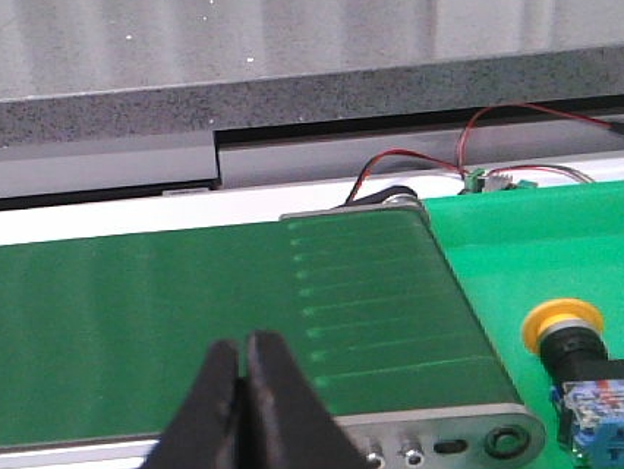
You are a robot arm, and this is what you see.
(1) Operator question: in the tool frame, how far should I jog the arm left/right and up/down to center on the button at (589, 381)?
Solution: It's 14.8 cm to the right and 11.6 cm down in the gripper's frame.
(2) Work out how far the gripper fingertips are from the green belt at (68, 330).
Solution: 22.0 cm in a straight line.
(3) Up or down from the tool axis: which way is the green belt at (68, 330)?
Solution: It's down in the gripper's frame.
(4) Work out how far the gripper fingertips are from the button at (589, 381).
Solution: 25.5 cm in a straight line.
